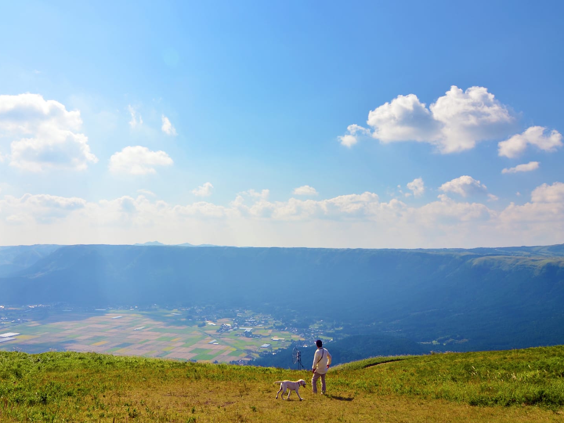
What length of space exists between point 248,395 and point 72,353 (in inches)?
1026

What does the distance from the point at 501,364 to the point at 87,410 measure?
1131 inches

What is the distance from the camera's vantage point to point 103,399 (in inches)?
746

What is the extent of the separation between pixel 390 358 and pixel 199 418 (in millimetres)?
30301

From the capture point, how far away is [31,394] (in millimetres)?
18829

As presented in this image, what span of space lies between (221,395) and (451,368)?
1825cm

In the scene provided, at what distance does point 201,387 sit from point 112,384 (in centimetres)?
608

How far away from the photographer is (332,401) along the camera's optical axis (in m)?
19.8

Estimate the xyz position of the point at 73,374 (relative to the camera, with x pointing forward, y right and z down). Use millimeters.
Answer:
(26365, -16707, 13072)

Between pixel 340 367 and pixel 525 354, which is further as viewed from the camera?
pixel 340 367

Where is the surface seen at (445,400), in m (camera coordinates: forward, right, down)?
(20.87, 9.05, 10.68)

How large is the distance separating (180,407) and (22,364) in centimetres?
2107

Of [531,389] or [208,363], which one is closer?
[531,389]

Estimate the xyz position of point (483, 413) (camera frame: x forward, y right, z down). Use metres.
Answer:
(18.01, 9.52, 9.76)

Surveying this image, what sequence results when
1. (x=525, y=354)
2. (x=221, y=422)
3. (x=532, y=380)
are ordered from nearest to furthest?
(x=221, y=422) < (x=532, y=380) < (x=525, y=354)

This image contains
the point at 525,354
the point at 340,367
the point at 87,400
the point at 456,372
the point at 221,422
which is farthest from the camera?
the point at 340,367

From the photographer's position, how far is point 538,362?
2755 cm

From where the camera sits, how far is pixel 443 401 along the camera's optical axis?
20.7 metres

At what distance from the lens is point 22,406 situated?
16.6 metres

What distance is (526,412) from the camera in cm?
1829

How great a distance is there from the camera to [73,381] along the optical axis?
23.7 metres

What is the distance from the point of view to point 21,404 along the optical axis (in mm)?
17235
